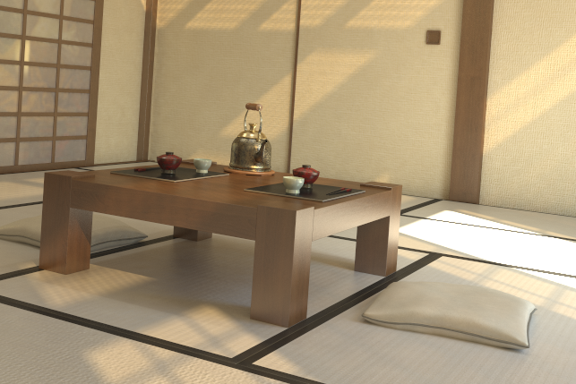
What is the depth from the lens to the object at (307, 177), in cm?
292.7
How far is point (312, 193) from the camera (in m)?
2.870
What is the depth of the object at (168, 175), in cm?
314.0
